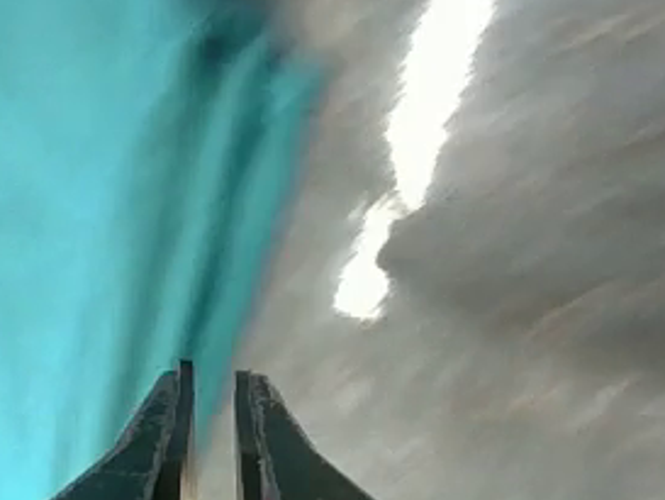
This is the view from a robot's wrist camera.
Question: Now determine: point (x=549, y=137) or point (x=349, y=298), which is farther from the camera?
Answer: point (x=349, y=298)

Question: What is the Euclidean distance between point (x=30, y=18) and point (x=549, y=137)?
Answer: ~4.2 inches

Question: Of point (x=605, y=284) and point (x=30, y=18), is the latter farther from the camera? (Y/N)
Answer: Y

